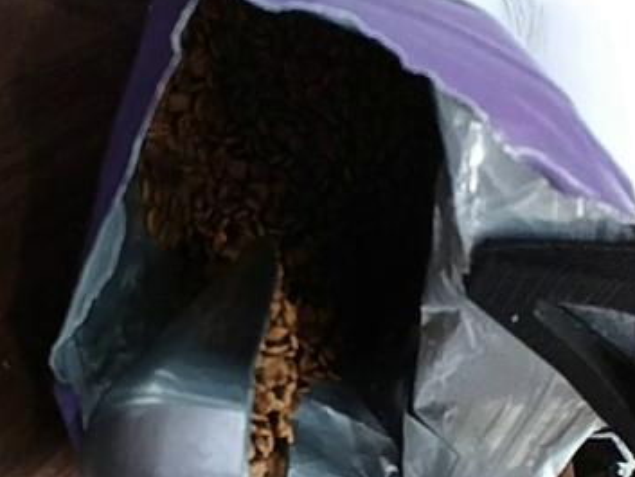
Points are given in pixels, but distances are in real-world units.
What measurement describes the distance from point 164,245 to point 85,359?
47mm

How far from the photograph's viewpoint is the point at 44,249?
14.4 centimetres

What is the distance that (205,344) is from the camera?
0.349ft

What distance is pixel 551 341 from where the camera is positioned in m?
0.124

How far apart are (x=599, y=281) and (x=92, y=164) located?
135 mm

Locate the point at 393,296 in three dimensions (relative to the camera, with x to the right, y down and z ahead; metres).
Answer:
(0.029, 0.022, 0.231)

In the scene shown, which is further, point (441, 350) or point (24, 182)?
point (441, 350)

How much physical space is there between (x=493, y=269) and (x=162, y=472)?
0.247 feet

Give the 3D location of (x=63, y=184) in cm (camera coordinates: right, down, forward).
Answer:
(-6.8, -1.6, 15.3)

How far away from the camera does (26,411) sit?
0.132 meters

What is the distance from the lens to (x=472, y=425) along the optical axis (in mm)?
163

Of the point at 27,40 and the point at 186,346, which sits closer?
the point at 186,346

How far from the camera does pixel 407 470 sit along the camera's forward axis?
0.182m

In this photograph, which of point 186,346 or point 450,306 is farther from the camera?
point 450,306

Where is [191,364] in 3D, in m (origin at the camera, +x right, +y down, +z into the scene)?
(-0.022, 0.022, 0.102)

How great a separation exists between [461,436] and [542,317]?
0.059m

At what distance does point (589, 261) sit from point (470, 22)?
0.052 m

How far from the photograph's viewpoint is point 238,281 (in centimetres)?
12.8

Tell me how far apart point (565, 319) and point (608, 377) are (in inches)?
0.72

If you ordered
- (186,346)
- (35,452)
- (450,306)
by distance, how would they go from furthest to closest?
(450,306) → (35,452) → (186,346)

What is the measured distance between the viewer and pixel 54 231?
0.149 m

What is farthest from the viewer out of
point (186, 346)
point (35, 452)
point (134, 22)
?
point (134, 22)

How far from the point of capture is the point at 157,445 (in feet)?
0.300
